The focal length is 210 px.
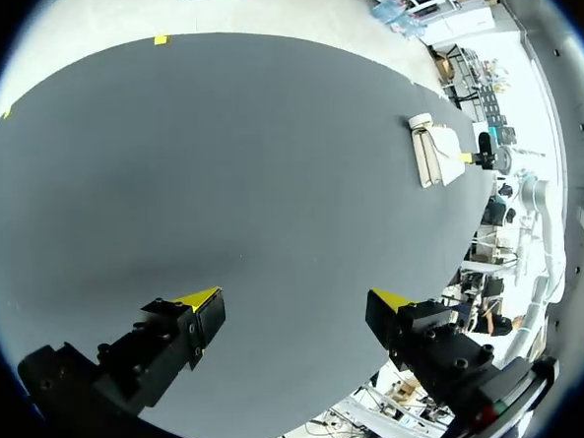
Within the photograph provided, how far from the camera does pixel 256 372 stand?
0.228m

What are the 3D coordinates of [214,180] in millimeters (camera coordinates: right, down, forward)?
(-79, -39, 199)

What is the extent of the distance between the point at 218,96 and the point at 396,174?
32.6 centimetres

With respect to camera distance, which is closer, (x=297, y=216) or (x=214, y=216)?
(x=214, y=216)

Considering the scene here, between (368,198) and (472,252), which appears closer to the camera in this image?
(368,198)

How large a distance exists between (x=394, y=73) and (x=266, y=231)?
48.2 centimetres

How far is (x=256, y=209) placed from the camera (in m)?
0.224

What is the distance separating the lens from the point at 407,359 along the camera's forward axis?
0.211ft

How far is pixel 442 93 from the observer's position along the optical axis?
9.362 ft

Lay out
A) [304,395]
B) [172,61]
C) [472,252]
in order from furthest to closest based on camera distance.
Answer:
[472,252]
[304,395]
[172,61]

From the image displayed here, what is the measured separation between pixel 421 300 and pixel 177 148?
617 millimetres

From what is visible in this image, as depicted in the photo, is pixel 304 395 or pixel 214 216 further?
pixel 304 395

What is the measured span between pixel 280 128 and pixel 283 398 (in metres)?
0.407

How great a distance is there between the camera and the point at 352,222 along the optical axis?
0.969ft

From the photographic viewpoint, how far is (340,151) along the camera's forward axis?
0.280m

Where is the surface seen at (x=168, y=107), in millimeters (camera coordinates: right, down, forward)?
(-128, -116, 167)

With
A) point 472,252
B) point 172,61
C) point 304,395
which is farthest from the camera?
point 472,252

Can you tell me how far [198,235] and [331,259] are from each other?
17.5 centimetres

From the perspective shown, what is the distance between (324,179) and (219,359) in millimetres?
269

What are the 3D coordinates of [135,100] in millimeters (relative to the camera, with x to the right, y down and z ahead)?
(-165, -124, 145)

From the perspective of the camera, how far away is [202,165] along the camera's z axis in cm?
19.2

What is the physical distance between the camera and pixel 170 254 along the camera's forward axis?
0.179 meters

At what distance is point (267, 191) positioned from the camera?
9.01 inches
